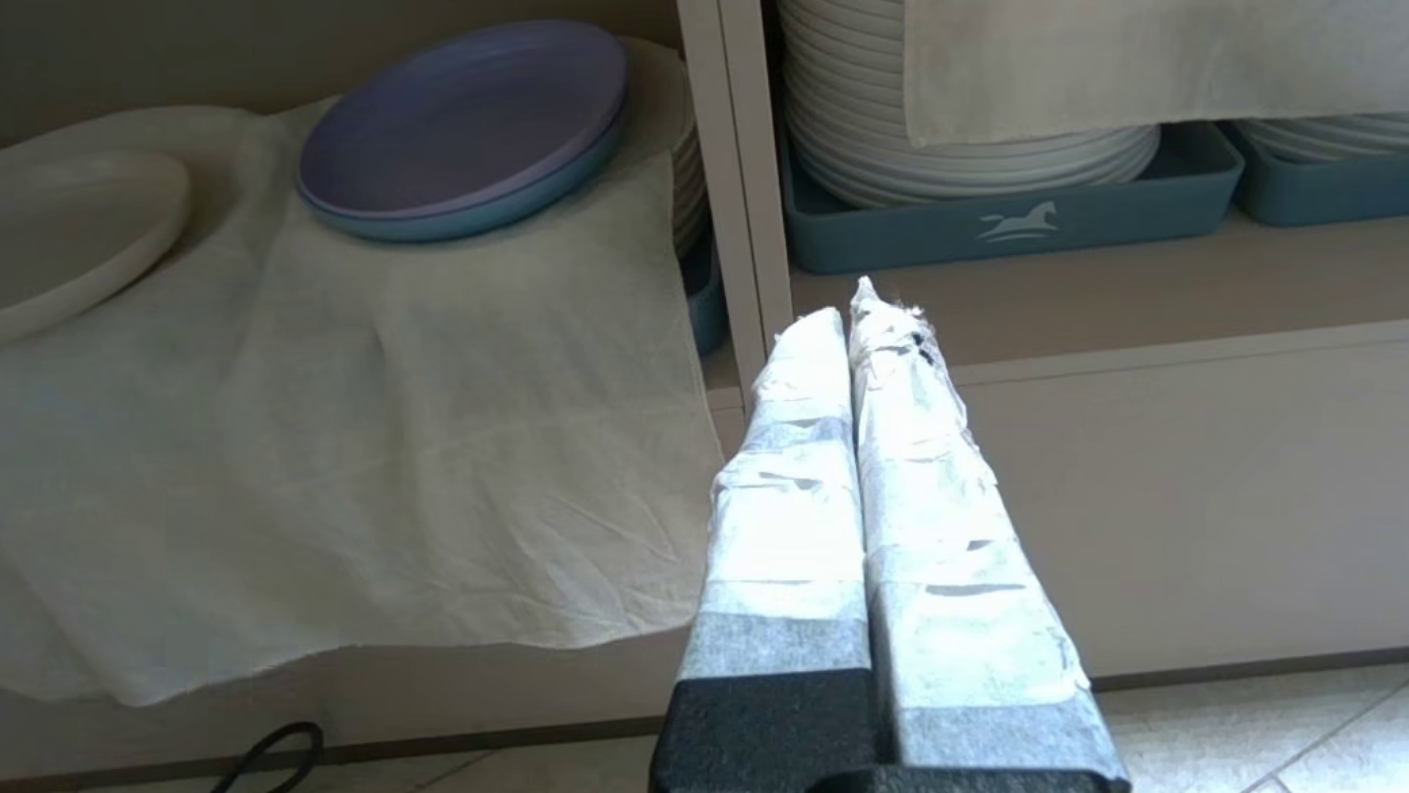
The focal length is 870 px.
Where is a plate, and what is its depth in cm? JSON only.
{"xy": [492, 107], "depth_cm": 52.8}
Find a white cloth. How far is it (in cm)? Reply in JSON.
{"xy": [1118, 6], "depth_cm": 42.2}
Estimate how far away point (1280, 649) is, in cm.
64.5
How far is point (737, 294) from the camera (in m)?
0.413
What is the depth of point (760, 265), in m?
0.401
